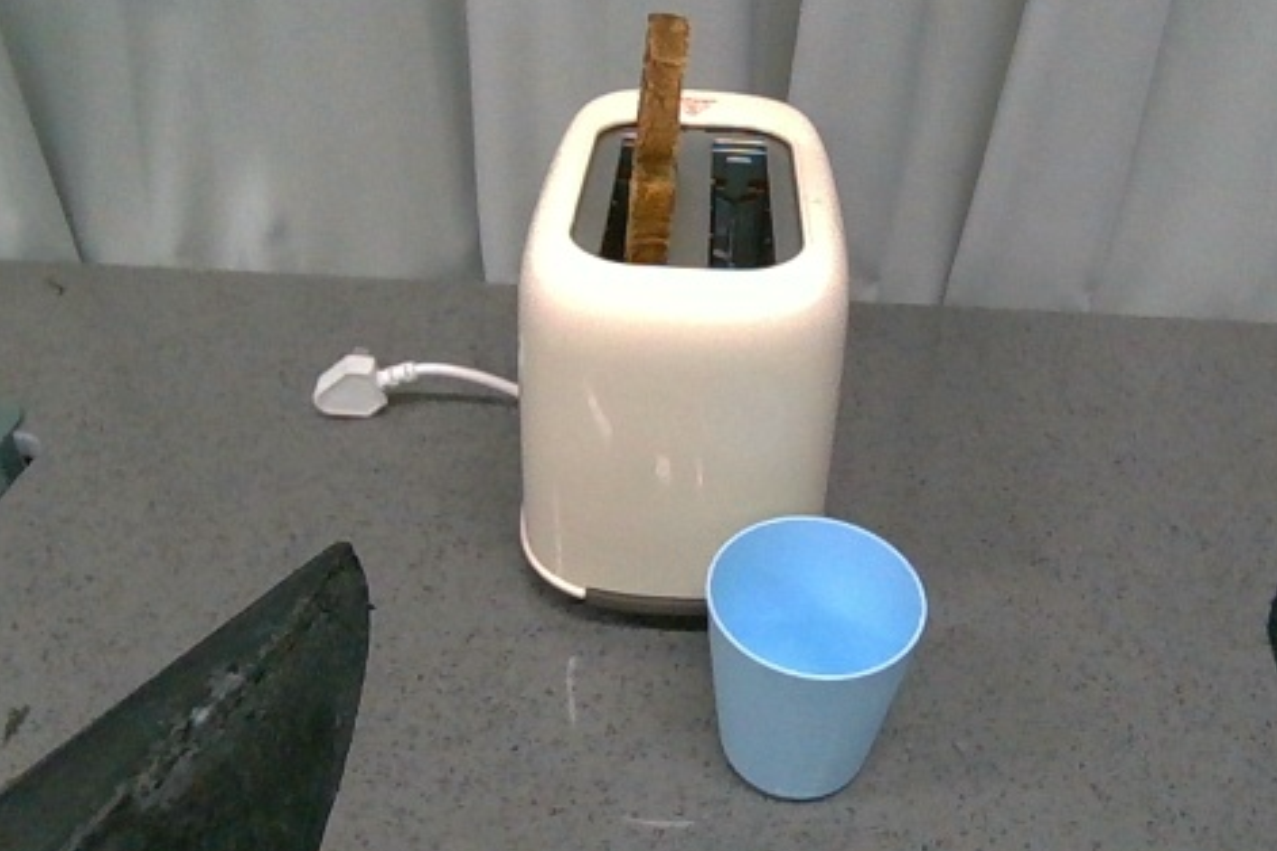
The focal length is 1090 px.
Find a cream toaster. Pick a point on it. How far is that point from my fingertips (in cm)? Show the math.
Where the fingertips would meet: at (807, 615), depth ≈ 10.2 cm
Cream toaster: at (679, 359), depth ≈ 39.1 cm
Forward = object depth - fingertip depth = 39.1 - 10.2 = 28.9 cm
Right of the fingertips ≈ -2.1 cm
Down from the fingertips ≈ -3.1 cm
Total distance = √(forward² + right² + down²) = √(28.9² + (-2.1)² + (-3.1)²) = 29.1 cm
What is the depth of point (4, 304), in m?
0.673
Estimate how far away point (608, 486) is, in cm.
42.3
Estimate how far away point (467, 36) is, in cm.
65.2
